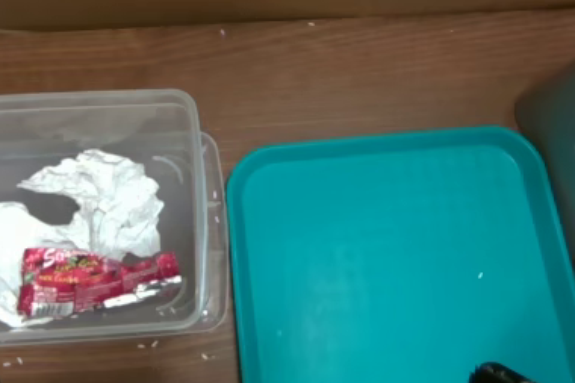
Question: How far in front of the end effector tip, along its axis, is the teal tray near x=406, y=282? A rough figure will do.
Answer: 30 centimetres

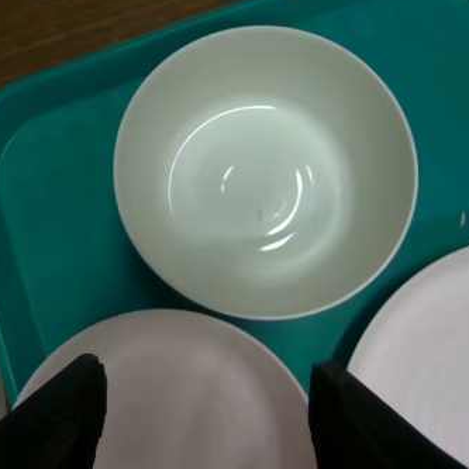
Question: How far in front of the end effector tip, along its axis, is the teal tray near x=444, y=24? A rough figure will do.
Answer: 19 centimetres

